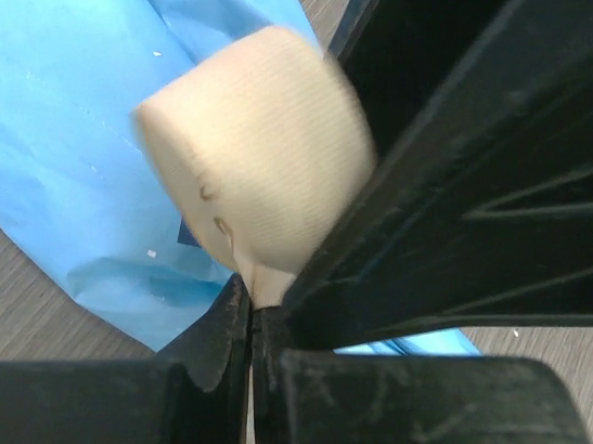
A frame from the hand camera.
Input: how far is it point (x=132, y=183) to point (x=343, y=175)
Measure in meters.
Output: 0.090 m
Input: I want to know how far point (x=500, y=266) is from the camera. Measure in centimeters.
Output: 7.4 cm
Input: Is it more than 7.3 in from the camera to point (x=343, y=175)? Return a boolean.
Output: False
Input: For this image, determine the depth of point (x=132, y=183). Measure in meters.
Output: 0.147 m
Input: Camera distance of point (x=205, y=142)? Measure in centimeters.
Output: 6.8 cm
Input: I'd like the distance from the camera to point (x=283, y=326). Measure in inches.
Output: 3.9 in
